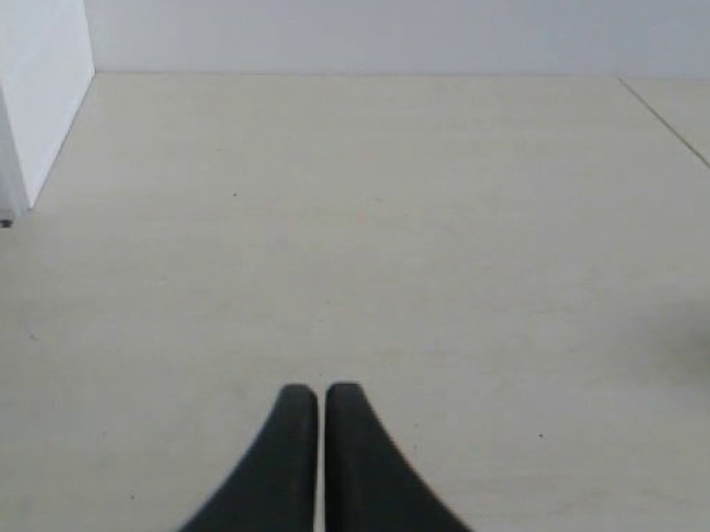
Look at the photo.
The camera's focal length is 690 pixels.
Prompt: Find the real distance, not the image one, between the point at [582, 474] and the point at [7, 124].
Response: 37.3 cm

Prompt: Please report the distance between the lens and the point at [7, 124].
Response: 41.6 cm

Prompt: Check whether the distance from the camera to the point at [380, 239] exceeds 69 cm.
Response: nope

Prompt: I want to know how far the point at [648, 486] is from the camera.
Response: 32.2 cm

